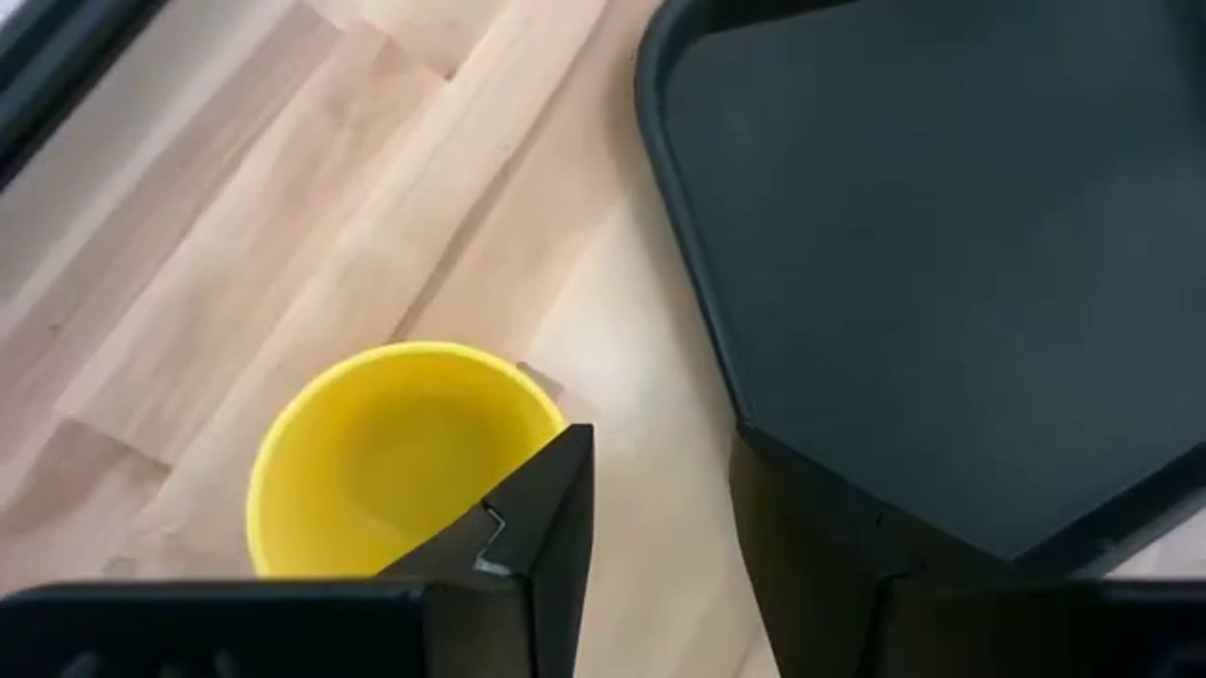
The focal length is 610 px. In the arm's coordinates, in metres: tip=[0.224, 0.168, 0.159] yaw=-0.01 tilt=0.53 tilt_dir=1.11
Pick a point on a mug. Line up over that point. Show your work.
Mug: at (387, 462)
Going straight down, the gripper lands at: (537, 433)
Gap right in the picture ≈ -0.062 m
Gap up in the picture ≈ -0.012 m
Picture right, in the arm's axes = (cos(yaw), sin(yaw)) = (cos(-0.01), sin(-0.01)) = (1.000, -0.010)
Picture up, in the arm's axes = (-sin(yaw), cos(yaw)) = (0.010, 1.000)
Move = gap right × picture right + gap up × picture up = -0.062 × (1.000, -0.010) + (-0.012) × (0.010, 1.000) = (-0.062, -0.011) m
Target = tip + move = (0.224, 0.168) + (-0.062, -0.011) = (0.162, 0.157) m
Length of the move = √((-0.062)² + (-0.011)²) = 0.063 m
Lined up already (within 0.02 m)? 0.063 ≥ 0.02, so no
